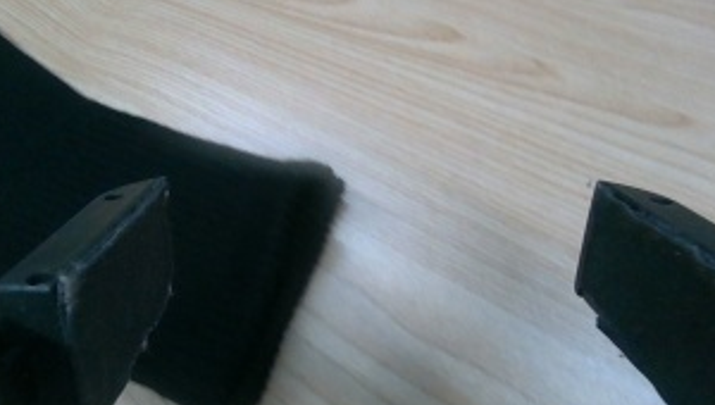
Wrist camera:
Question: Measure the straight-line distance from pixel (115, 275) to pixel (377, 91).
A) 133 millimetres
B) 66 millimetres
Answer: A) 133 millimetres

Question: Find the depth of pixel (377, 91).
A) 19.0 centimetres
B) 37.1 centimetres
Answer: A) 19.0 centimetres

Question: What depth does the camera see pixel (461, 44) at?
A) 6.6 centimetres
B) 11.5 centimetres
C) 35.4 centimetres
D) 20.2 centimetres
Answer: D) 20.2 centimetres

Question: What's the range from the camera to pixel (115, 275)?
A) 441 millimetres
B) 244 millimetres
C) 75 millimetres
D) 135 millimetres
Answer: C) 75 millimetres

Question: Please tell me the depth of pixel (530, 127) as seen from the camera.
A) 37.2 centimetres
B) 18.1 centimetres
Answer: B) 18.1 centimetres

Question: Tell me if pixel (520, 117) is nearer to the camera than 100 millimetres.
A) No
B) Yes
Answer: A) No

